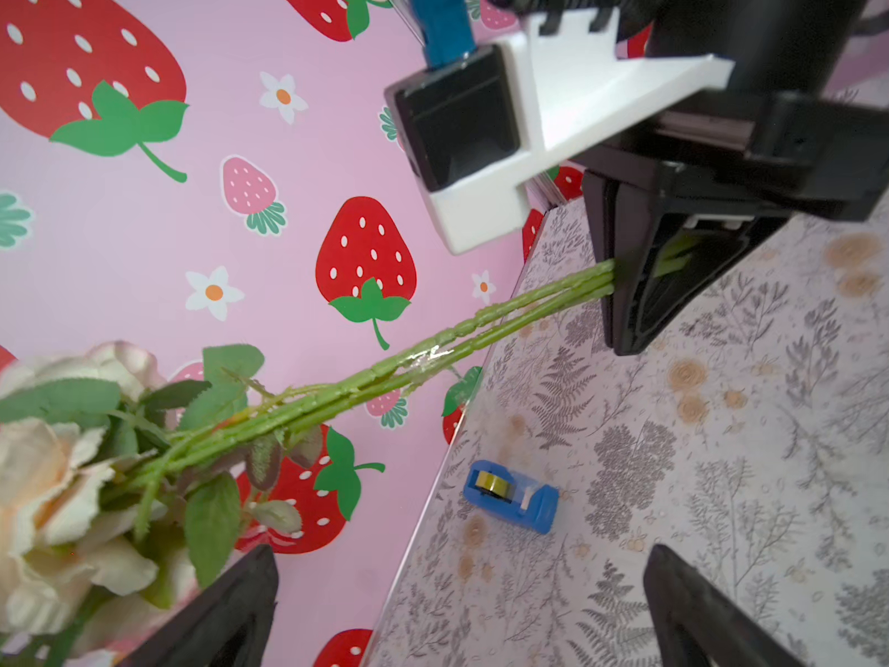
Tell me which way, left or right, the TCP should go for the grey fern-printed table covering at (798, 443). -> Right.
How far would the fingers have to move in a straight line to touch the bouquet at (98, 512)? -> 138 mm.
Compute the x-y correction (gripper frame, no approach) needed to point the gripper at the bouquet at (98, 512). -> 132 mm to the left, then 22 mm down.
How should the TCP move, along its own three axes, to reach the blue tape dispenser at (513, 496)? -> 57 mm to the right, then 262 mm down, then 258 mm forward.
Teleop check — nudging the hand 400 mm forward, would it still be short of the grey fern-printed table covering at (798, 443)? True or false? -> False.
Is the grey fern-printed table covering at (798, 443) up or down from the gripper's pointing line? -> Down.
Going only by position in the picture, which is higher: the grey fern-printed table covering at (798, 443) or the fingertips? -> The grey fern-printed table covering at (798, 443).
